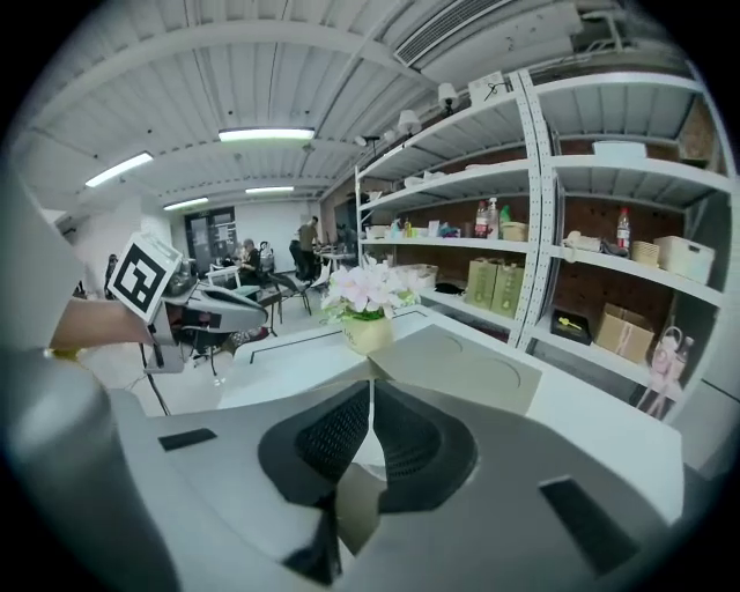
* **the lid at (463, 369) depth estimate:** 0.24 metres
